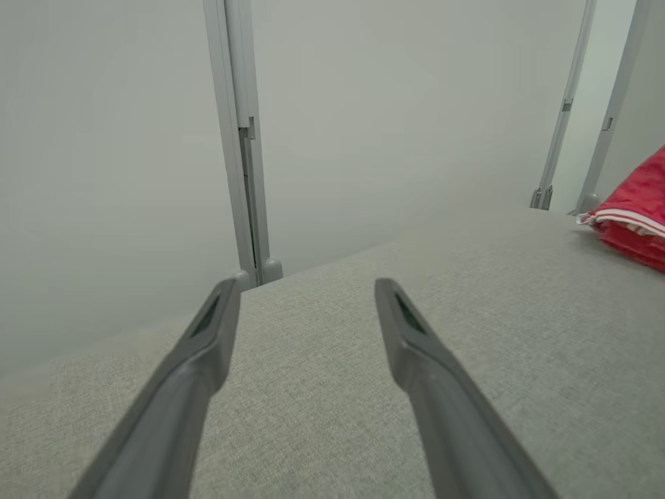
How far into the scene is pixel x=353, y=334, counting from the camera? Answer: 259 mm
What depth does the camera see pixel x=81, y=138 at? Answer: 419 mm
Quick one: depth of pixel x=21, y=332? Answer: 443 mm
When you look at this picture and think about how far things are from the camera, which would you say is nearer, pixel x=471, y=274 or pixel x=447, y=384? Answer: pixel x=447, y=384
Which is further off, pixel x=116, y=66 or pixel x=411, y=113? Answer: pixel x=411, y=113
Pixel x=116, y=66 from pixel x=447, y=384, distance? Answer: 527 mm
